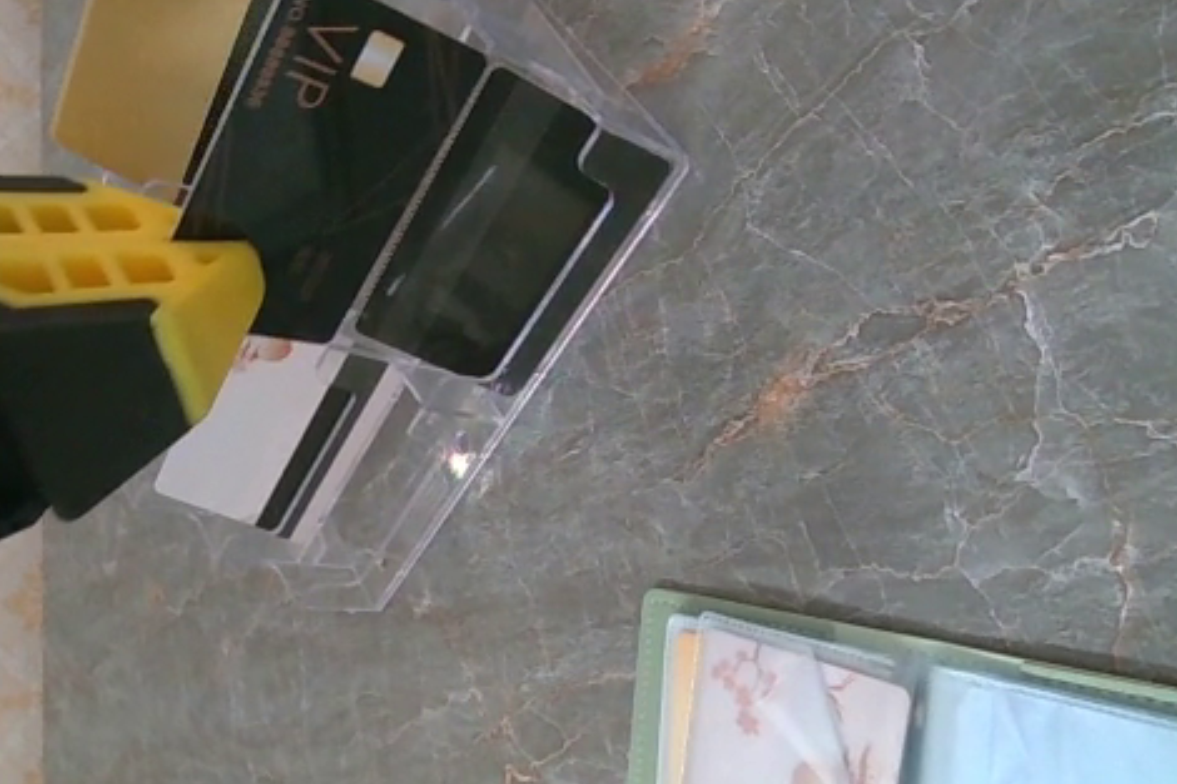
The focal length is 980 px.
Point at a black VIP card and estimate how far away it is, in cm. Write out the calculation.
Position in the image: (349, 98)
Edge pixels: (263, 261), (392, 10)
Apparent size = √((392 − 263)² + (261 − 10)²) = 282 px
Physical size ≈ 6.3 cm
Depth = focal length × physical size / apparent size = 980 × 6.3 / 282 = 21.9 cm
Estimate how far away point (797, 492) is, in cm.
23.9
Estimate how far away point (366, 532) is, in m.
0.365
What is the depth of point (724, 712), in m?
0.240
